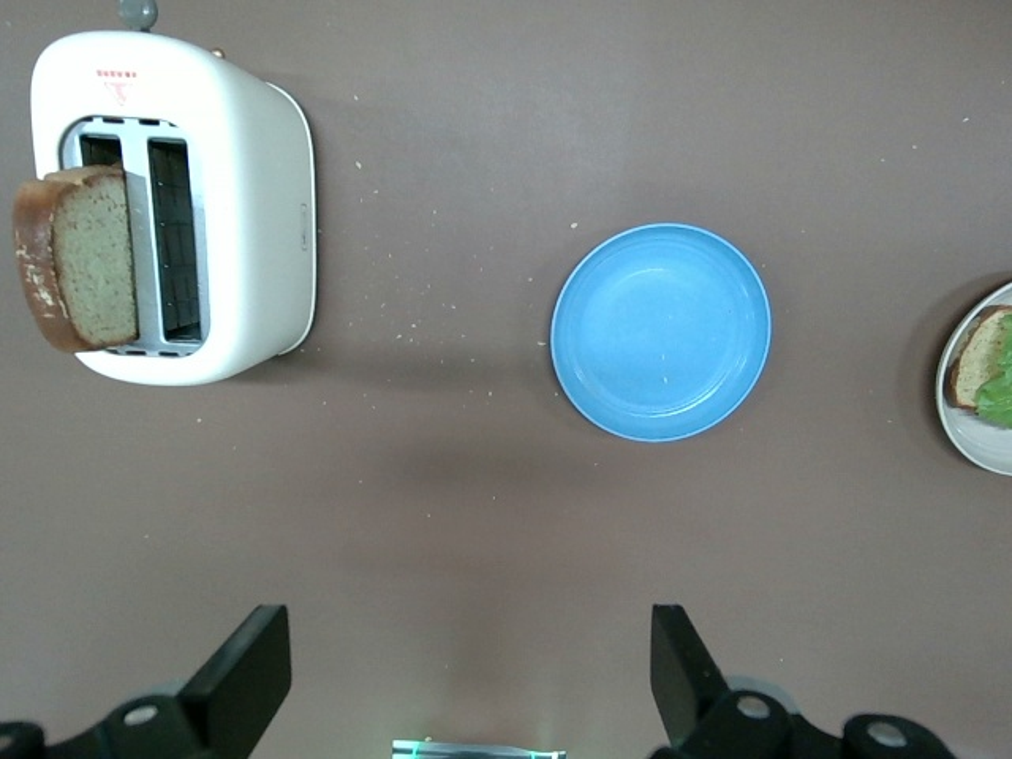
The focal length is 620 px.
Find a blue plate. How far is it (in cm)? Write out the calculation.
Pixel: (661, 328)
Edges: (581, 412), (740, 253)
Size in the image = √((740 - 581)² + (412 - 253)²) = 225 px
True size ≈ 19.7 cm
Distance from the camera = focal length · true size / size in the image = 620 · 19.7 / 225 = 54.3 cm
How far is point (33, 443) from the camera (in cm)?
59.7
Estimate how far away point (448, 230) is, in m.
0.548
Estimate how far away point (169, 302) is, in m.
0.420
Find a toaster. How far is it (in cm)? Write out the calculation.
Pixel: (212, 143)
Edges: (166, 36), (187, 385)
Size in the image = √((187 - 166)² + (385 - 36)²) = 350 px
True size ≈ 21.7 cm
Distance from the camera = focal length · true size / size in the image = 620 · 21.7 / 350 = 38.4 cm
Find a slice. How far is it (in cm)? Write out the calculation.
Pixel: (71, 214)
Edges: (66, 170), (82, 349)
Size in the image = √((82 - 66)² + (349 - 170)²) = 180 px
True size ≈ 10.2 cm
Distance from the camera = focal length · true size / size in the image = 620 · 10.2 / 180 = 35.1 cm
